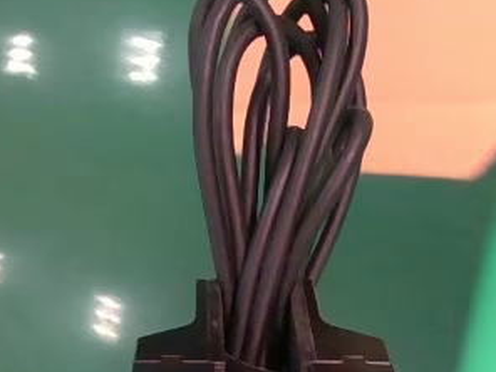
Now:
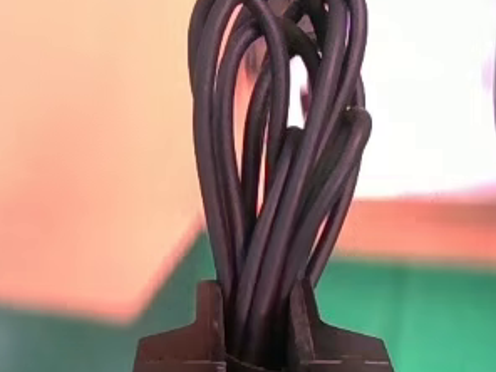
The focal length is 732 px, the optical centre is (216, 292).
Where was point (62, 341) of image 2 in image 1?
[376, 231]
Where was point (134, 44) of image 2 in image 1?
out of view
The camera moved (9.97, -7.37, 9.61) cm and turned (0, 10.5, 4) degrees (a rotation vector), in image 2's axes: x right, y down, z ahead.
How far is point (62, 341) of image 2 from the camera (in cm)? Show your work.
In image 1: (376, 231)
Lens distortion: small
Without the rotation = (376, 231) rotated by (0, -10.5, -4) degrees = (235, 226)
Disparity in x = 235 - 62 = 173 px
Pixels from centre = 235 - 216 = 19 px
Depth = (focal length * move right - pixels from centre * move ahead) / disparity = (732 * 9.97 - 19 * 9.61) / 173 = (7298.04 - 182.59) / 173 = 7115.45 / 173 = 41.1 cm
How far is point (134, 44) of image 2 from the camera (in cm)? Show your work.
In image 1: out of view, so can't triangulate
Depth by eye: about 35.5 cm
